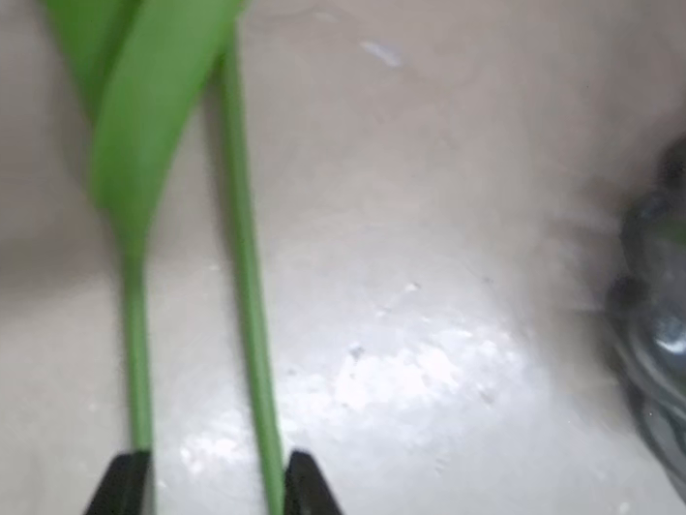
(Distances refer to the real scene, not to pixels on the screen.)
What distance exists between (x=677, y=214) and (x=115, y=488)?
11.5 cm

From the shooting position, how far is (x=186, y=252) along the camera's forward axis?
0.439 feet

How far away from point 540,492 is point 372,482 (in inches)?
1.58

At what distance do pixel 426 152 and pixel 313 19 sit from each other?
0.117 ft

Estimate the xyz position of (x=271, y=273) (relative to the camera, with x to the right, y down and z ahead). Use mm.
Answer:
(-16, 2, 140)

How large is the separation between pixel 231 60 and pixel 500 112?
58mm

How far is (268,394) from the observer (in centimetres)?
14.7

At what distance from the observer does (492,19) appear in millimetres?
137

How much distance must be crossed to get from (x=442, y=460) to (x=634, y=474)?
1.85 inches

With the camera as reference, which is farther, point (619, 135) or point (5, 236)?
point (619, 135)

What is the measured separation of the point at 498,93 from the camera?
0.466 ft

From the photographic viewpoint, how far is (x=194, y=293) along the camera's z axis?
5.40 inches

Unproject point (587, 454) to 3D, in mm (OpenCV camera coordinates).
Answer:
(53, 39, 175)

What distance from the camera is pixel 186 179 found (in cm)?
12.9

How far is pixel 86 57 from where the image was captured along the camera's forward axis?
10.7 cm

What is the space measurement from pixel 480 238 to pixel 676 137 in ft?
0.156

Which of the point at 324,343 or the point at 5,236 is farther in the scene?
the point at 324,343

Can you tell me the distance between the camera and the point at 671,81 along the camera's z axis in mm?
152

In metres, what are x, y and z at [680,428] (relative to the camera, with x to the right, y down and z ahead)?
(0.060, 0.027, 0.145)

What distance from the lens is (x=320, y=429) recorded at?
15.4cm
